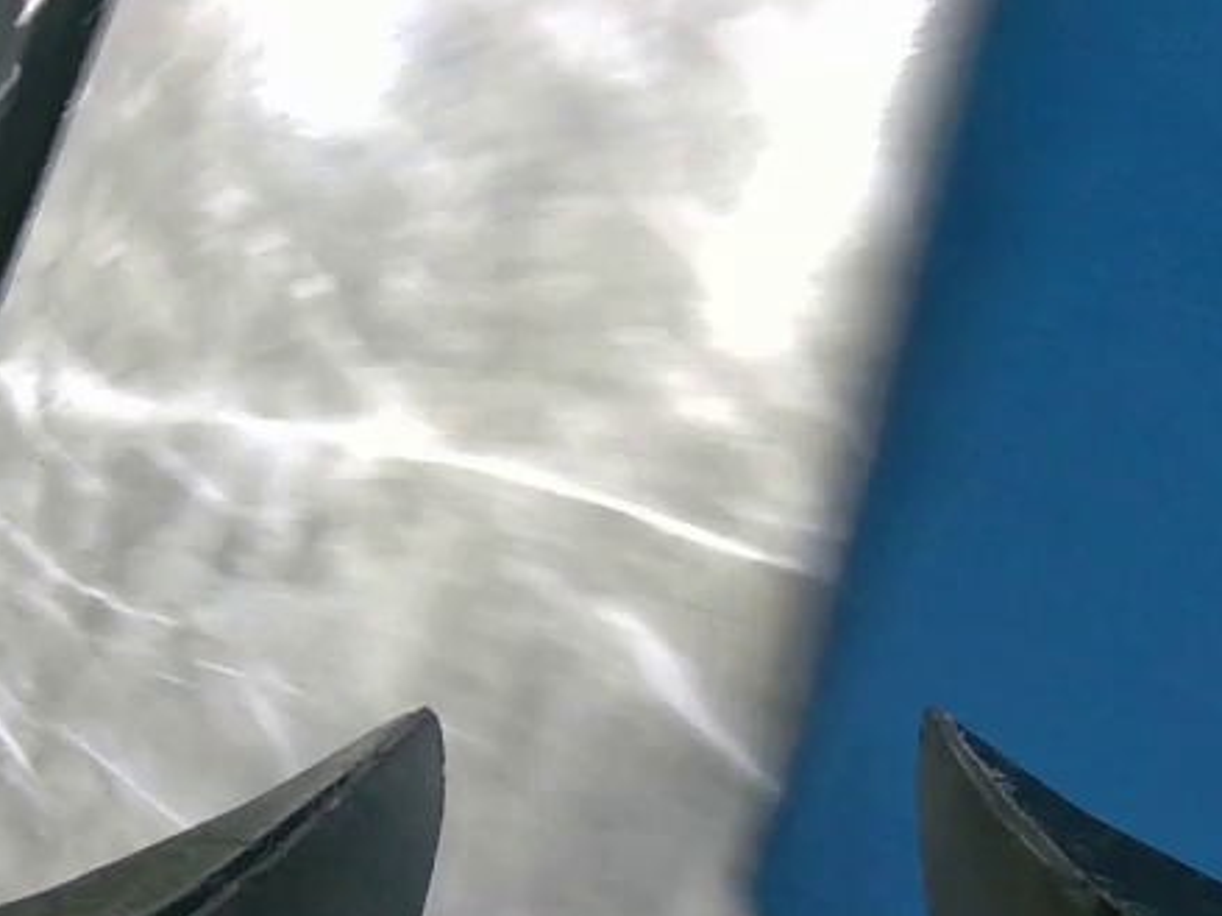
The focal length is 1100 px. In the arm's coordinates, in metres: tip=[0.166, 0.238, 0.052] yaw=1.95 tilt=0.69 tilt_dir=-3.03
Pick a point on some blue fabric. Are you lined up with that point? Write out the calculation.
Blue fabric: pixel (1220, 527)
Going straight down, the gripper lands at: (629, 660)
Offset right in the image ≈ 0.110 m
Offset up in the image ≈ 0.021 m
Image right, in the arm's axes = (cos(yaw), sin(yaw)) = (cos(1.95), sin(1.95)) = (-0.370, 0.929)
Image up, in the arm's axes = (-sin(yaw), cos(yaw)) = (-0.929, -0.370)
Move = offset right × image right + offset up × image up = 0.110 × (-0.370, 0.929) + 0.021 × (-0.929, -0.370) = (-0.060, 0.094) m
Goal = tip + move = (0.166, 0.238) + (-0.060, 0.094) = (0.106, 0.332) m
Distance to move = √((-0.060)² + 0.094²) = 0.112 m
Lined up (within 0.02 m)? 0.112 ≥ 0.02, so no
